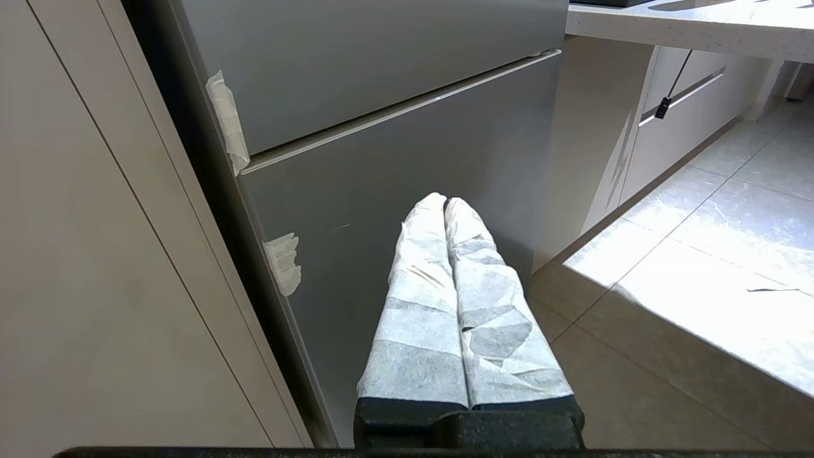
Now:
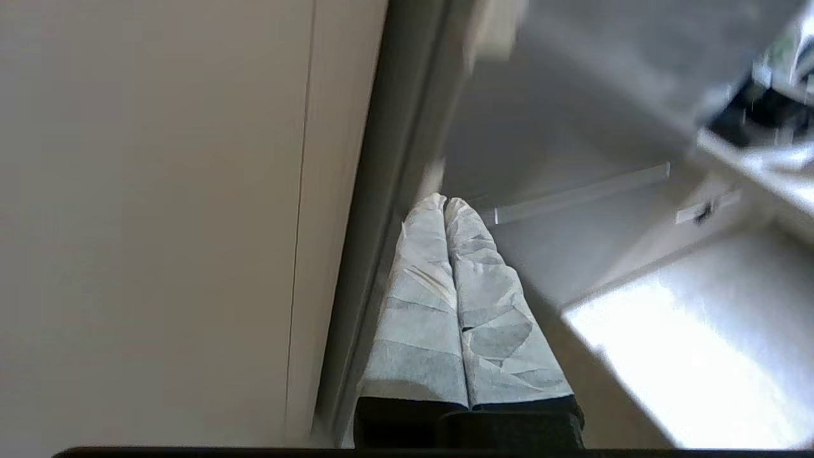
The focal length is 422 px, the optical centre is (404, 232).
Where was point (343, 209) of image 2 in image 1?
[182, 164]
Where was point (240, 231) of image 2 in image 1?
[63, 205]
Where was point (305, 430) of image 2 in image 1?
[297, 440]
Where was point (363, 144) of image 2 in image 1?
[167, 87]
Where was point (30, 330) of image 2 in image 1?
out of view
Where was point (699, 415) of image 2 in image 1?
[741, 317]
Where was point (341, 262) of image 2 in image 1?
[225, 231]
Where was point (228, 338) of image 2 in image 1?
[125, 335]
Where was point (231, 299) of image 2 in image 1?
[100, 287]
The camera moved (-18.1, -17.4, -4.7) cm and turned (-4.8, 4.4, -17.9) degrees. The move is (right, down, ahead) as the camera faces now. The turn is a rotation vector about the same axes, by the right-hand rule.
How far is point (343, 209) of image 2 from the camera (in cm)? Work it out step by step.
Same point in image 1: (182, 164)
Lens distortion: small
Corrected for the turn = (182, 164) rotated by (4.8, -4.4, 17.9) degrees = (173, 49)
Shift in x = 173 - 343 = -170 px
Pixels from centre = 173 - 404 = -231 px
Depth = (focal length × move right - pixels from centre × move ahead) / shift = (422 × (-18.1) - (-231) × (-4.7)) / (-170) = (-7638.2 - 1085.7) / (-170) = -8723.9 / (-170) = 51.3 cm
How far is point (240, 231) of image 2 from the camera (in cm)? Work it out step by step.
Same point in image 1: (63, 205)
Lens distortion: small
Corrected for the turn = (63, 205) rotated by (4.8, -4.4, 17.9) degrees = (32, 48)
Shift in x = 32 - 240 = -208 px
Pixels from centre = 32 - 404 = -372 px
Depth = (focal length × move right - pixels from centre × move ahead) / shift = (422 × (-18.1) - (-372) × (-4.7)) / (-208) = (-7638.2 - 1748.4) / (-208) = -9386.6 / (-208) = 45.1 cm
